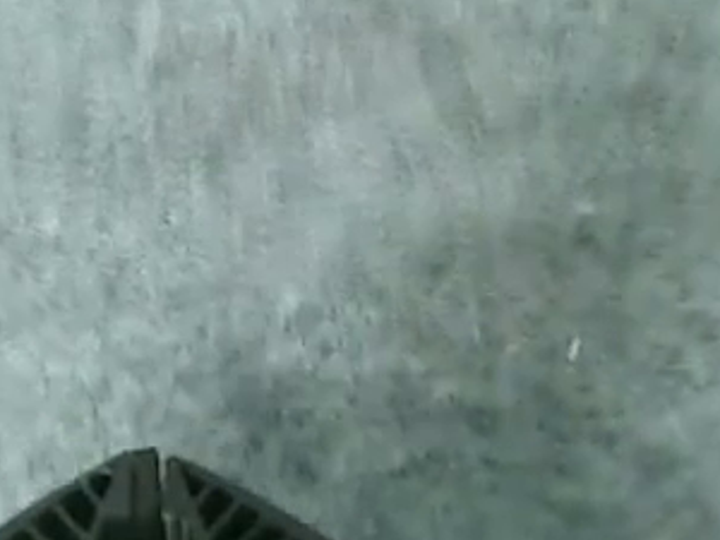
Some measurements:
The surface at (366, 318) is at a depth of seventeen centimetres.
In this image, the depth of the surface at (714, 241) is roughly seventeen centimetres.
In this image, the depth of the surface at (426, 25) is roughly nineteen centimetres.
